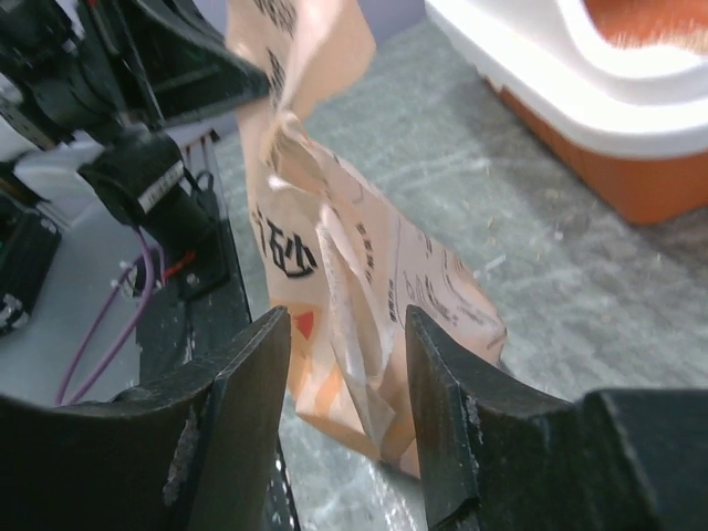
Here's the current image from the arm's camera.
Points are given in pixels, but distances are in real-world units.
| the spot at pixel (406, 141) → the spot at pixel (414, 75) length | 15.1 cm |
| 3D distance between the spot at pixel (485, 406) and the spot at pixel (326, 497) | 24.4 cm |
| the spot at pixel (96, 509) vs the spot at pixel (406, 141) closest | the spot at pixel (96, 509) |
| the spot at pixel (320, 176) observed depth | 15.3 cm |
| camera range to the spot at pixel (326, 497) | 27.2 cm |
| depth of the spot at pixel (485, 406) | 6.7 cm |
